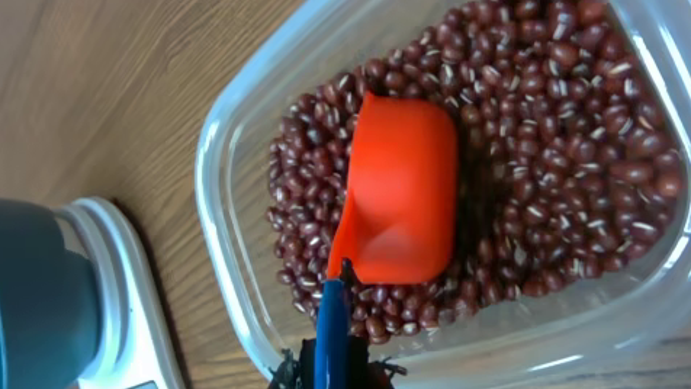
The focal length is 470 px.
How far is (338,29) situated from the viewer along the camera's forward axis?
0.145 meters

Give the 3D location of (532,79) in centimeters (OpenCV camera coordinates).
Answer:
(5.3, -3.3, 13.4)

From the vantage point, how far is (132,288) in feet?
1.109

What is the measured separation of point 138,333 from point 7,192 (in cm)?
37.9

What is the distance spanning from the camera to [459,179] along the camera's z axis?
5.82 inches

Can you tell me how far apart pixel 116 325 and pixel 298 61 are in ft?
0.889

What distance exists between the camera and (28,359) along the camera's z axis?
28.4cm

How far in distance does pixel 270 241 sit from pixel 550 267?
0.344 ft

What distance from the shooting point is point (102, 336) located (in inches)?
13.25

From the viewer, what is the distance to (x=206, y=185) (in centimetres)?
18.1

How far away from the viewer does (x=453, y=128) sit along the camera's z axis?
0.146 meters

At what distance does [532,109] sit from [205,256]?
0.791 ft

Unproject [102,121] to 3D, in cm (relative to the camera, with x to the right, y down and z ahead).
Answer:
(-20.6, -6.2, 40.2)

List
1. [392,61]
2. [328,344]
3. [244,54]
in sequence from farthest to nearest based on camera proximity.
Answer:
[244,54]
[392,61]
[328,344]

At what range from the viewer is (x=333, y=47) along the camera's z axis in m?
0.151

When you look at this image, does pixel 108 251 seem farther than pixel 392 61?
Yes

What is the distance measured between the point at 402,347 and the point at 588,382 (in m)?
0.069

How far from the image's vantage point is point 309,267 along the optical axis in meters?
0.180

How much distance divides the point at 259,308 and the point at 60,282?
0.666 feet

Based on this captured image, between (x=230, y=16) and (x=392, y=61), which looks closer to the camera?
(x=392, y=61)

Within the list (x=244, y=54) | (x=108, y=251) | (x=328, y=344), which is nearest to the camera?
(x=328, y=344)

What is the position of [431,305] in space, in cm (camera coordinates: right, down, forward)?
(2.9, 3.7, 15.7)

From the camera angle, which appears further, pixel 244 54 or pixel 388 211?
pixel 244 54
